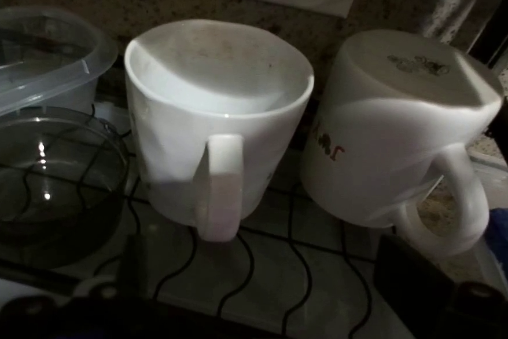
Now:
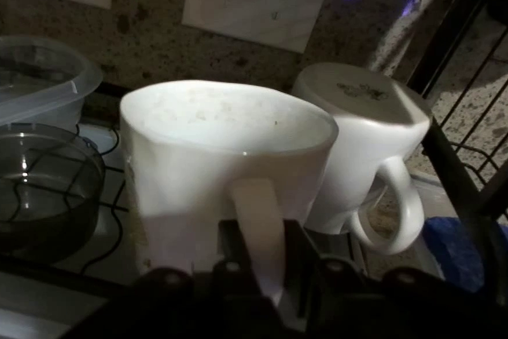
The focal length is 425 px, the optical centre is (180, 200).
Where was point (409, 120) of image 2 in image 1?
[477, 101]
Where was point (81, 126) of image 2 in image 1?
[96, 105]
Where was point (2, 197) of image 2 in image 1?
[12, 190]
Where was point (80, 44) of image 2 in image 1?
[94, 13]
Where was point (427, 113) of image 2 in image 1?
[498, 91]
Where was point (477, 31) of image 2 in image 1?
out of view
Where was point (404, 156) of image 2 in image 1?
[467, 143]
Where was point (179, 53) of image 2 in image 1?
hidden
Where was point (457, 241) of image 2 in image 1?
out of view
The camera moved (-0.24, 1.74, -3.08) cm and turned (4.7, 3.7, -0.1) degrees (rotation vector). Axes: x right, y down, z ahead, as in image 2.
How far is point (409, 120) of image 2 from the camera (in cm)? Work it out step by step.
Same point in image 1: (477, 101)
Lens distortion: small
Corrected for the turn = (477, 101) rotated by (-4.7, -3.7, 0.1) degrees = (434, 141)
Parallax in x = 434 - 409 = 25 px
Pixels from centre = 434 - 180 = 254 px
Depth = (focal length * move right - pixels from centre * move ahead) / parallax = (425 * (-0.24) - 254 * (-3.08)) / 25 = (-102 - (-782.32)) / 25 = 680.32 / 25 = 27.2 cm
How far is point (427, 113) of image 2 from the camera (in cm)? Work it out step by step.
Same point in image 1: (498, 91)
Lens distortion: small
Corrected for the turn = (498, 91) rotated by (-4.7, -3.7, 0.1) degrees = (452, 132)
Parallax in x = 452 - 427 = 25 px
Pixels from centre = 452 - 180 = 272 px
Depth = (focal length * move right - pixels from centre * move ahead) / parallax = (425 * (-0.24) - 272 * (-3.08)) / 25 = (-102 - (-837.76)) / 25 = 735.76 / 25 = 29.4 cm
